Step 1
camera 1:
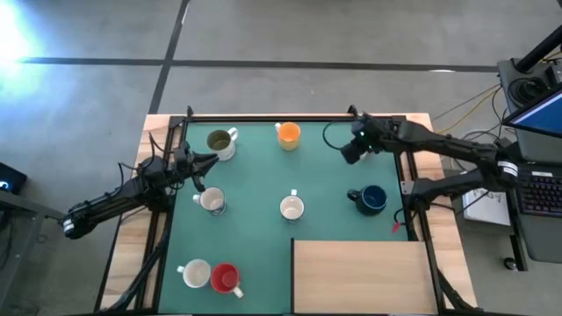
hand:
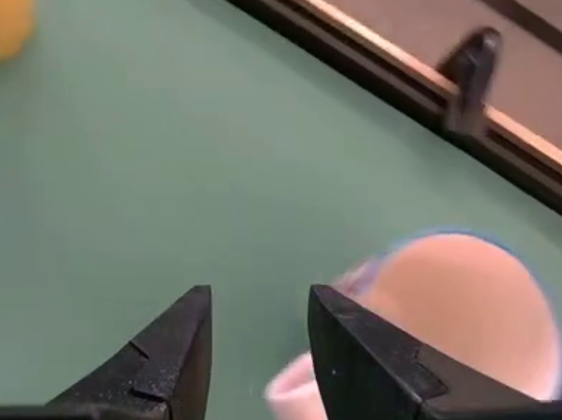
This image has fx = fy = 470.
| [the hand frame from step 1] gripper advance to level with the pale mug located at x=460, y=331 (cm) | 7.7 |
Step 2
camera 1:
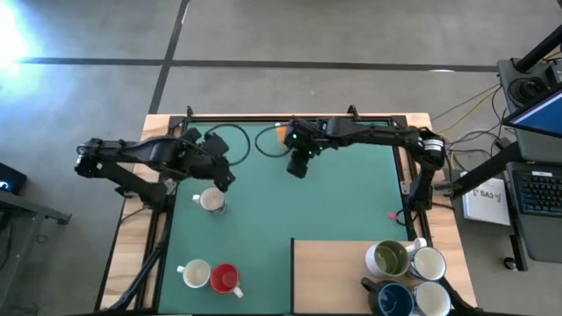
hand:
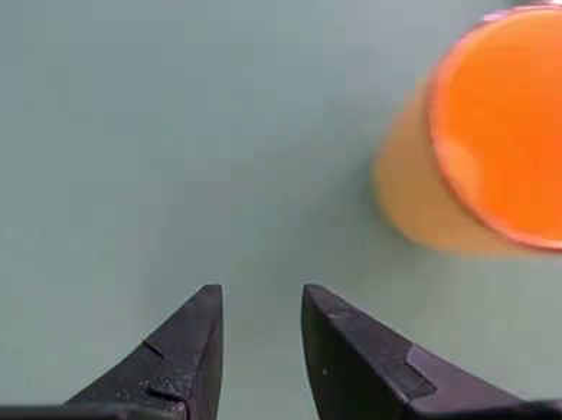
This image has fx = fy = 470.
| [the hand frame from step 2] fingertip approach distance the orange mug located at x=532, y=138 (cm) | 9.2 |
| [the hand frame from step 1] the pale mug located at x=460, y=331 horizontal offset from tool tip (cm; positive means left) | -8.9 |
